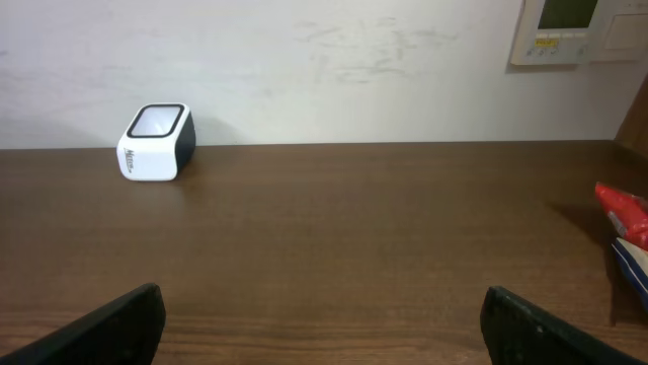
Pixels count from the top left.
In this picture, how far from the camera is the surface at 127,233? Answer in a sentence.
In camera coordinates, the surface at 127,233 has a depth of 40.3 centimeters.
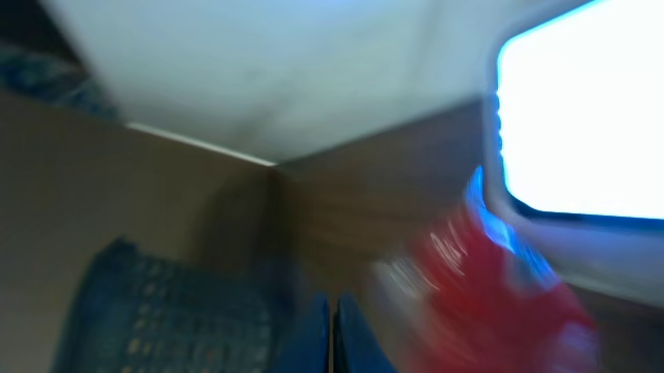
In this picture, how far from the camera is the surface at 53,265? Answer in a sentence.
In camera coordinates, the surface at 53,265 has a depth of 66.5 centimeters.
